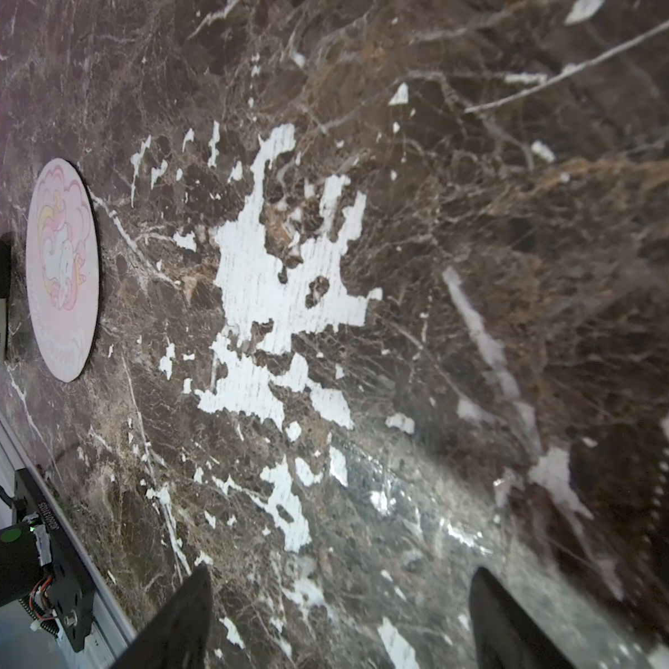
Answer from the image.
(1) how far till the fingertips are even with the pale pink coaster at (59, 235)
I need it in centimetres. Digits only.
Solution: 25.9
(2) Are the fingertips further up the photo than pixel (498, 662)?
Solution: yes
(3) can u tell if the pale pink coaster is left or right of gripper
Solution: left
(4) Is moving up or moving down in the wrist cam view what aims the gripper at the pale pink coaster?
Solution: up
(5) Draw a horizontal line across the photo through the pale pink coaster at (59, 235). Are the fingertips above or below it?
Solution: below
